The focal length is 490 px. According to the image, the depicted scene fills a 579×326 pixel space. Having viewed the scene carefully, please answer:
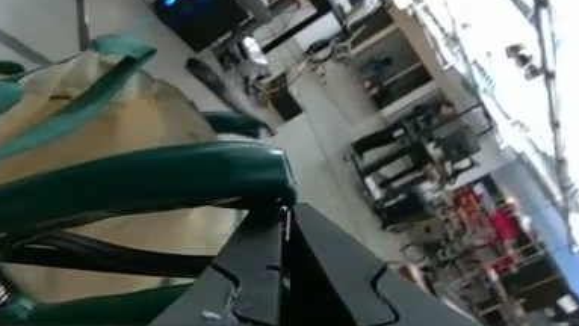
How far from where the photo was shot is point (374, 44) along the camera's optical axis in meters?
5.00

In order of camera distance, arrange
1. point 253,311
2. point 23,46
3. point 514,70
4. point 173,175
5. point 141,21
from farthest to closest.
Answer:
point 514,70 → point 141,21 → point 23,46 → point 173,175 → point 253,311

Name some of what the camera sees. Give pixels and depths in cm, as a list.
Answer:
- green loop handle (73,186): 10.6 cm

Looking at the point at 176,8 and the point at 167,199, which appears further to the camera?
the point at 176,8

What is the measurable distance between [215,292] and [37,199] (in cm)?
6.4

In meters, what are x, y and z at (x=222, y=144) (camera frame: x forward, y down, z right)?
(0.109, -0.004, -0.015)

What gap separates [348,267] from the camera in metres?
0.07

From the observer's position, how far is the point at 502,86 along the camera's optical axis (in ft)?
15.95

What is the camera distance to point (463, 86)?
494.8cm

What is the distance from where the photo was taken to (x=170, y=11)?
10.759 ft

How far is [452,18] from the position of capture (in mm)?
4811

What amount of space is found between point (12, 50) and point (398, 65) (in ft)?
12.93

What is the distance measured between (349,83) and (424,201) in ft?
4.59

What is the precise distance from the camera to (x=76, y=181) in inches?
4.17

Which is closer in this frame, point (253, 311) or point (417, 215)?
point (253, 311)

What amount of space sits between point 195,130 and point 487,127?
16.622 ft

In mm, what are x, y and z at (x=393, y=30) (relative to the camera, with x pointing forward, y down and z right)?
(4959, -1316, 1018)

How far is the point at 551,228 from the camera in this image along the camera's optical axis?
481.6cm
